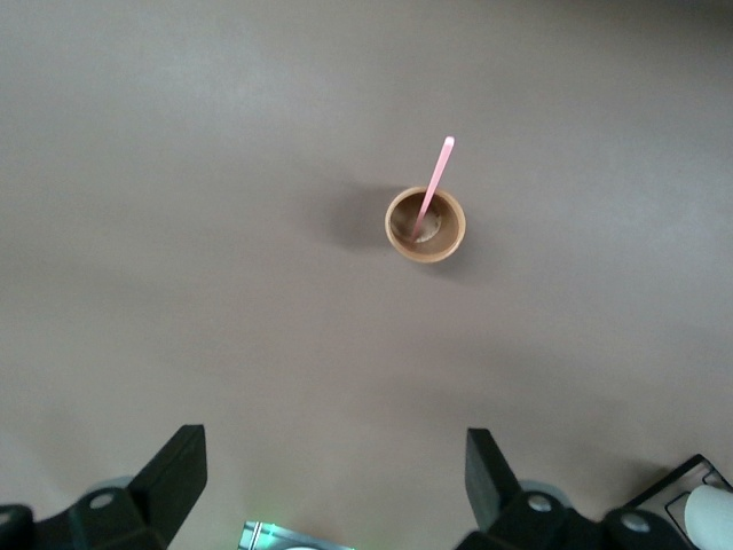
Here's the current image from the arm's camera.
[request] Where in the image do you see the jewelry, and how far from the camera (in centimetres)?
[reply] I can't tell, because I don't see any jewelry.
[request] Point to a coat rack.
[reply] This photo doesn't show any coat rack.
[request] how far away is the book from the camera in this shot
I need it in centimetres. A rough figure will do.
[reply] I'd need a view that shows the book, and this one doesn't.
